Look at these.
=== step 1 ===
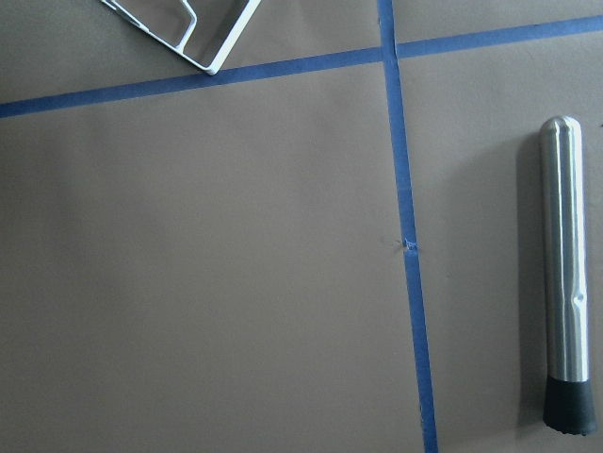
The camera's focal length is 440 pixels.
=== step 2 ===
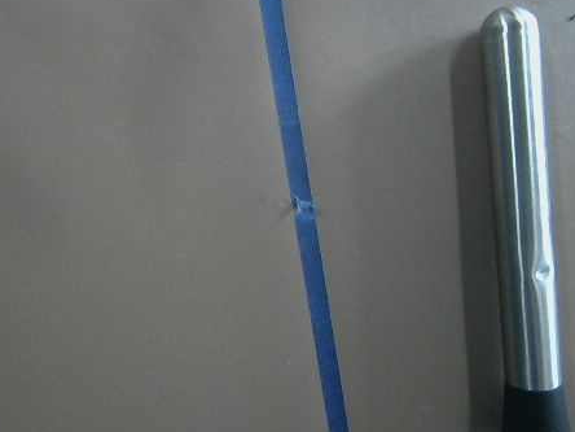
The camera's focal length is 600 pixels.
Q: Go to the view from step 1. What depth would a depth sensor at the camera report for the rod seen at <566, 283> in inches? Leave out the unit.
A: 11.2
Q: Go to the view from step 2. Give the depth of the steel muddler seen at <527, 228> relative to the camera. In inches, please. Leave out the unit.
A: 10.9
